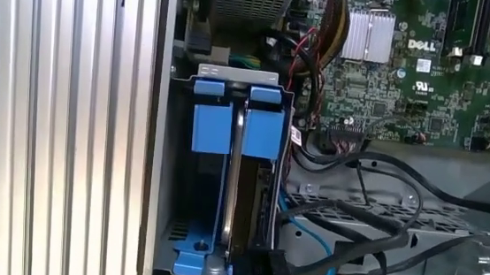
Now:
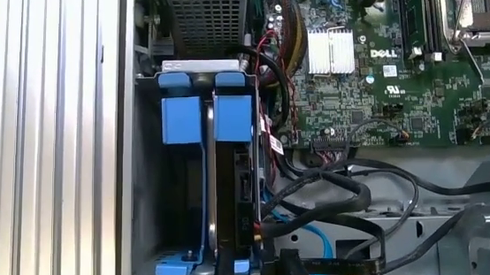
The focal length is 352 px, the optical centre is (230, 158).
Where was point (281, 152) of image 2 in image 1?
[299, 142]
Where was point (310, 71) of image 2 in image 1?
[343, 55]
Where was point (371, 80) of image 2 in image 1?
[403, 73]
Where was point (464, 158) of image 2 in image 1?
[473, 163]
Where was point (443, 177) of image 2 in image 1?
[447, 178]
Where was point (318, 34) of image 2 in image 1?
[359, 15]
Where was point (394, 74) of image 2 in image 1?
[427, 70]
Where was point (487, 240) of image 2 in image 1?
[475, 274]
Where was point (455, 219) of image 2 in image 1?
[450, 244]
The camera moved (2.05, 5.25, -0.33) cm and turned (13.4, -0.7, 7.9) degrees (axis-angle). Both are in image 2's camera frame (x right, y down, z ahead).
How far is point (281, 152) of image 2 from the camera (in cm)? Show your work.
Same point in image 1: (299, 142)
Lens distortion: small
With the camera's turn undone = (299, 142) rotated by (-13.4, 0.7, -7.9) degrees = (307, 215)
Shift in y = 215 − 152 = 63 px
Pixels from centre = 215 − 158 = 57 px
Depth = (focal length × move down − pixels from centre × move ahead) ÷ shift = (352 × 5.25 − 57 × (-0.33)) ÷ 63 = (1848 − (-18.81)) ÷ 63 = 1866.81 ÷ 63 = 29.6 cm
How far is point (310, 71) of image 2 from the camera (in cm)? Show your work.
Same point in image 1: (343, 55)
Lens distortion: small
With the camera's turn undone = (343, 55) rotated by (-13.4, 0.7, -7.9) degrees = (334, 126)
Shift in y = 126 − 71 = 55 px
Pixels from centre = 126 − 158 = -32 px
Depth = (focal length × move down − pixels from centre × move ahead) ÷ shift = (352 × 5.25 − (-32) × (-0.33)) ÷ 55 = (1848 − 10.56) ÷ 55 = 1837.44 ÷ 55 = 33.4 cm
